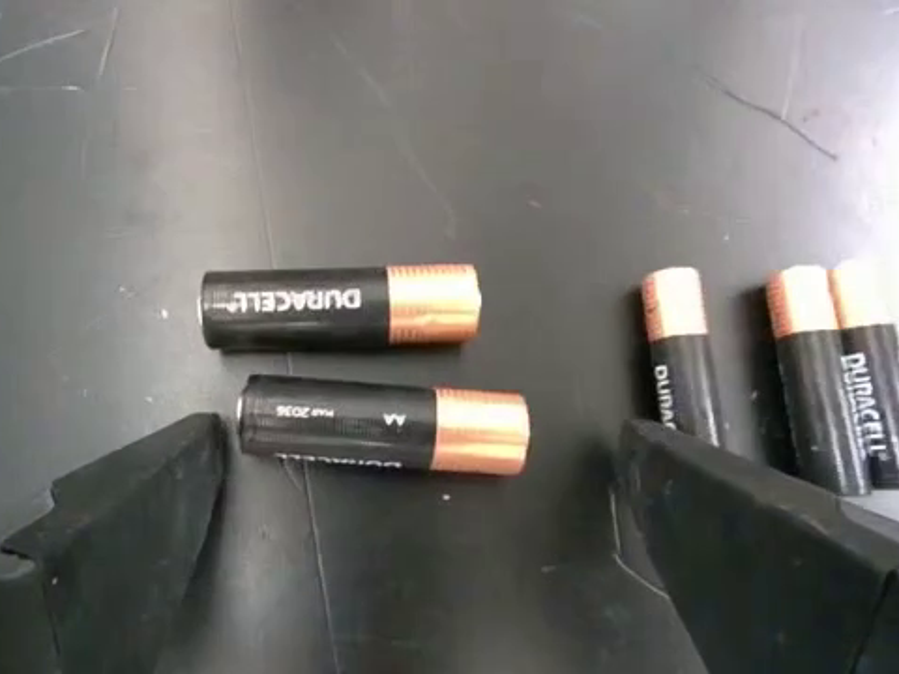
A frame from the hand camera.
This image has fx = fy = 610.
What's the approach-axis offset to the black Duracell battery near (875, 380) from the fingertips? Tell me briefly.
Looks like 1.1 centimeters.
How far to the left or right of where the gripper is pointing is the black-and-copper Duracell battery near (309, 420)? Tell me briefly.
Something like 2.0 centimeters left.
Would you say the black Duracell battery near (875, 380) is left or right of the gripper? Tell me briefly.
Right.
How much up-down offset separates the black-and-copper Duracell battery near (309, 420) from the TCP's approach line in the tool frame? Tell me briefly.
0.5 centimeters up relative to the gripper axis.
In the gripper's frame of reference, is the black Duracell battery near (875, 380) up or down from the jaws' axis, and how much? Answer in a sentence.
Offset is 0.9 centimeters up.
